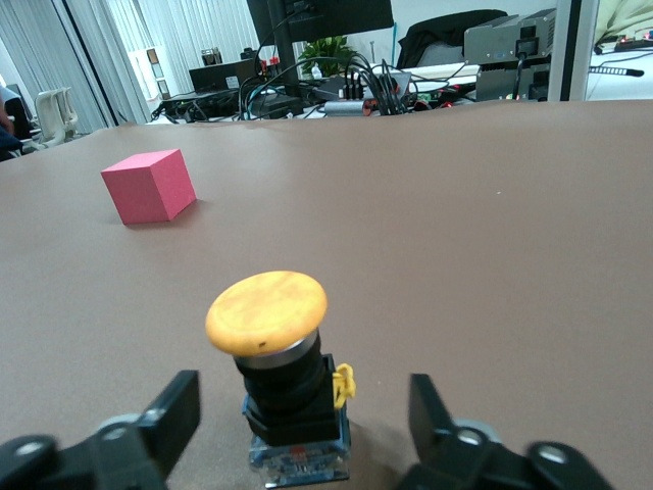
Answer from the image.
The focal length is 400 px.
**What depth does the camera see the spot at 263,432 at in inches? No need to be exact. Answer in JSON.**
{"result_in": 5}

**What distance separates the button at 275,357 from the camera in inches? No need to be exact. Answer in JSON.**
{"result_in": 4}

**how far apart the button at 275,357 and the spot at 638,228
(Unit: inches) No need to be exact. Answer in JSON.**
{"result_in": 10}

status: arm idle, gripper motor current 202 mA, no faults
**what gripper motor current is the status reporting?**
The gripper motor current is 202 mA.

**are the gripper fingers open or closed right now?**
The gripper fingers are open.

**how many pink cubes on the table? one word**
One

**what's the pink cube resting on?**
the brown tabletop

